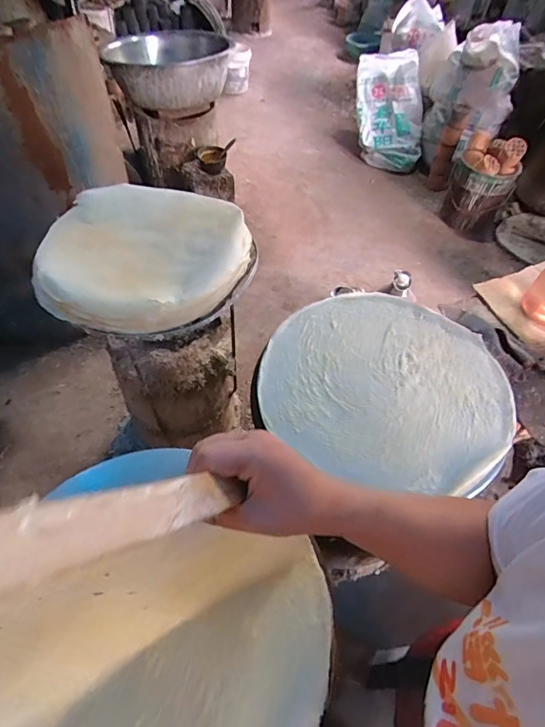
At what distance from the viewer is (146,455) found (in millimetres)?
542

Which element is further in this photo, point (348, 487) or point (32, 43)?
point (32, 43)

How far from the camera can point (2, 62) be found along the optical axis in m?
1.060

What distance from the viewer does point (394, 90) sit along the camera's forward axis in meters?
2.390

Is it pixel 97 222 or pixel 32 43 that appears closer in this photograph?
pixel 97 222

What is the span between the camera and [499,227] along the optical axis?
2.284 metres

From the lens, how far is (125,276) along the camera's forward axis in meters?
0.706

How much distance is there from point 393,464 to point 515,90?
99.00 inches

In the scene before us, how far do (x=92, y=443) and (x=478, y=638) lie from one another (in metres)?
1.423

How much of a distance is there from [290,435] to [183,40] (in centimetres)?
226.4

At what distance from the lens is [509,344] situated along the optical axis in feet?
2.688

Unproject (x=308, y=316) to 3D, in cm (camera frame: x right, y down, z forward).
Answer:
(6.3, -8.2, 72.2)

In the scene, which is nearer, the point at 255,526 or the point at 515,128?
the point at 255,526

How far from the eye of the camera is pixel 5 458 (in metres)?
1.397

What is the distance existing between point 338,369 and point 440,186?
7.400 feet

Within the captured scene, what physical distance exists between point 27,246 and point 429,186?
2.171m

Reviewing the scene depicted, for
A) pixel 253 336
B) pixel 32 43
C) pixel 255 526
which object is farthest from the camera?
pixel 253 336

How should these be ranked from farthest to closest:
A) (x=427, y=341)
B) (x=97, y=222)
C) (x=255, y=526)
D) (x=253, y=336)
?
(x=253, y=336), (x=97, y=222), (x=427, y=341), (x=255, y=526)

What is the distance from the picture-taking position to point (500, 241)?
2253 millimetres

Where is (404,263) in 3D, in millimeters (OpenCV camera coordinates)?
(692, -520, 2176)

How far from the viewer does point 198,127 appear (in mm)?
2001

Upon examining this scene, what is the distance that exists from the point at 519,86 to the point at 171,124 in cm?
180.8

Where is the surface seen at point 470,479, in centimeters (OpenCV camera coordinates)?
(26.3, 15.5, 55.6)
